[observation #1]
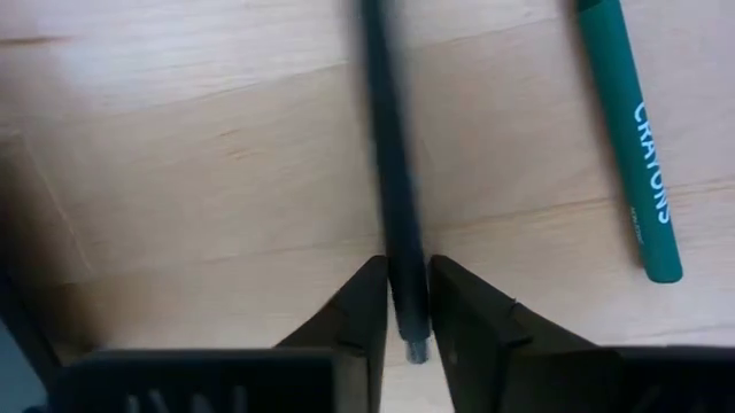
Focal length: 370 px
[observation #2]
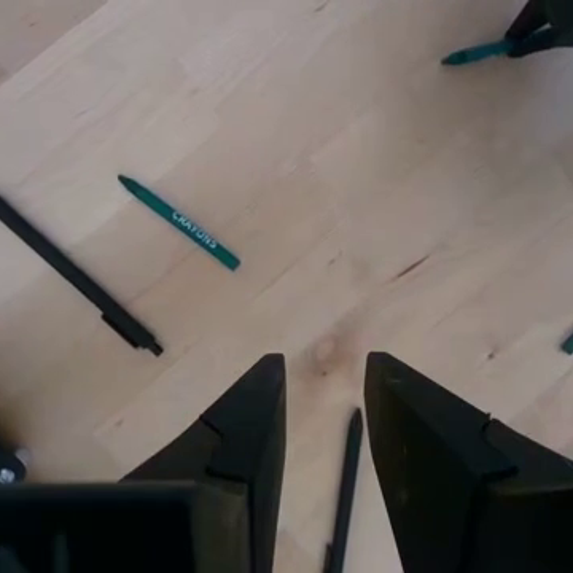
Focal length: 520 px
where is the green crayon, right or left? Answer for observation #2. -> Left
